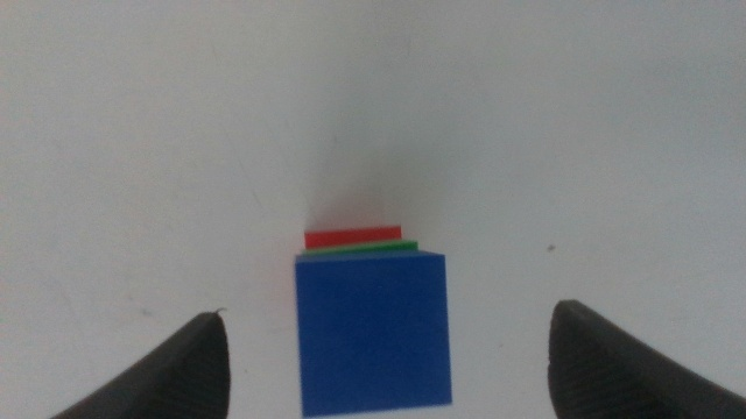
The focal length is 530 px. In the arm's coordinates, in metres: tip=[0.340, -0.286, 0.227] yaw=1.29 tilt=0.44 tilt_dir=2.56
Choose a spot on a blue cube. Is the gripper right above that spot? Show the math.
Blue cube: at (373, 332)
Going straight down, the gripper lands at: (365, 302)
Error right in the image ≈ 0.003 m
Error up in the image ≈ -0.011 m
Image right, in the arm's axes = (cos(yaw), sin(yaw)) = (cos(1.29), sin(1.29)) = (0.277, 0.961)
Image up, in the arm's axes = (-sin(yaw), cos(yaw)) = (-0.961, 0.277)
Move = error right · image right + error up · image up = 0.003 · (0.277, 0.961) + (-0.011) · (-0.961, 0.277) = (0.011, 0.000) m
Target = tip + move = (0.340, -0.286) + (0.011, 0.000) = (0.351, -0.286) m
Distance to move = √(0.011² + 0.000²) = 0.011 m
Lined up (within 0.02 m)? 0.011 < 0.02, so yes
